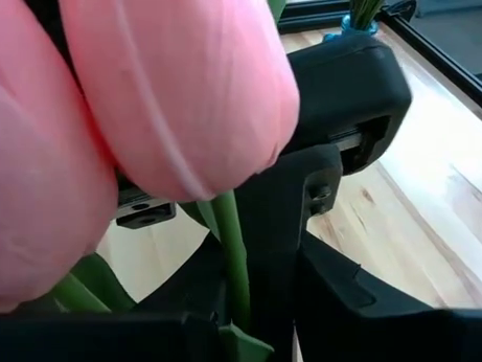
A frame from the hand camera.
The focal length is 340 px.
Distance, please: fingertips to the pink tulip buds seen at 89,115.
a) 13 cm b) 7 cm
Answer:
b) 7 cm
